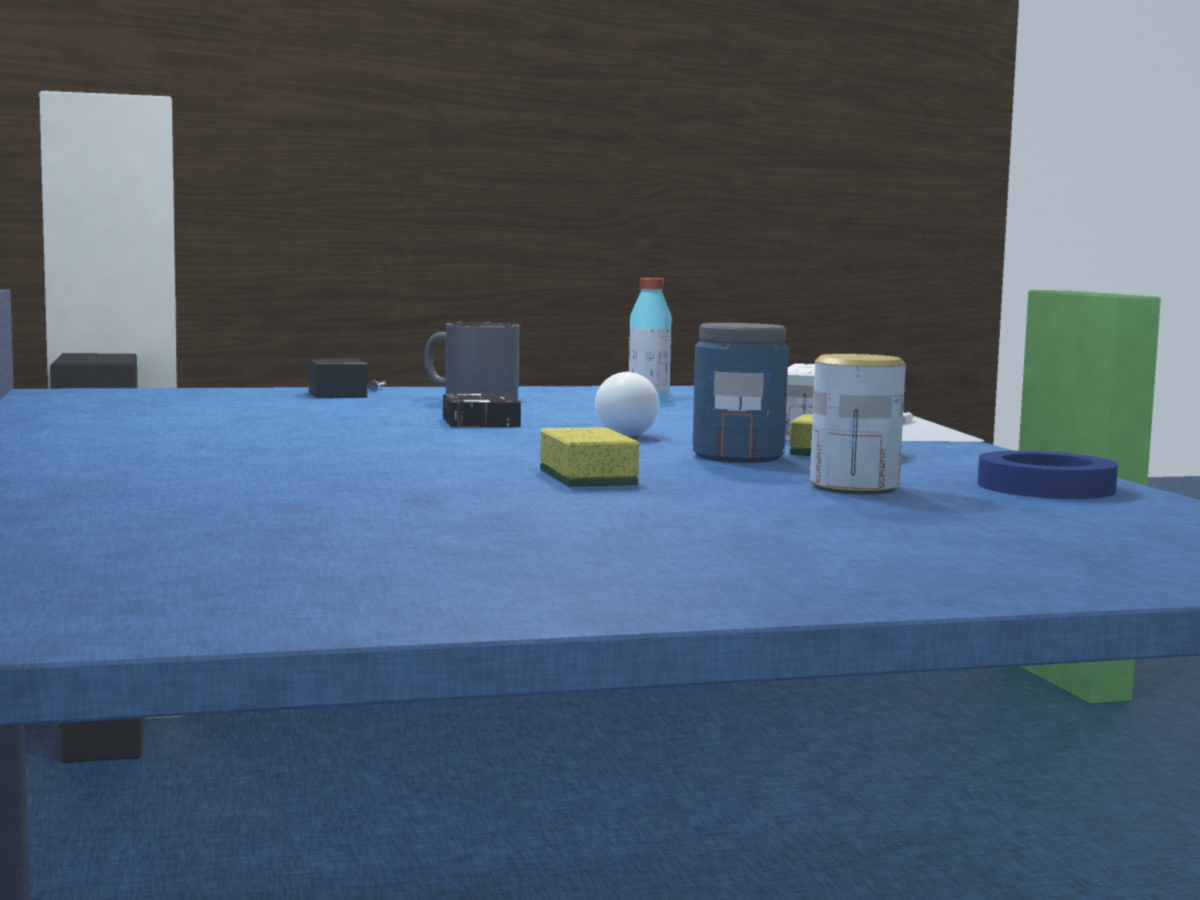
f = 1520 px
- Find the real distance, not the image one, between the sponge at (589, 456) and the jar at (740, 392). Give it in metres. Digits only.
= 0.21
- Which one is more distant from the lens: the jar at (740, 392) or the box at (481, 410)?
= box
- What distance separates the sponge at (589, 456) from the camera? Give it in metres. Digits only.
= 1.25
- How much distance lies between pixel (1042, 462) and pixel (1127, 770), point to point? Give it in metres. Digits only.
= 2.02
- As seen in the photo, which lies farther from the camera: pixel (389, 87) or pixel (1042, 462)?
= pixel (389, 87)
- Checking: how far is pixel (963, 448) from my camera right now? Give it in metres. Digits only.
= 1.54
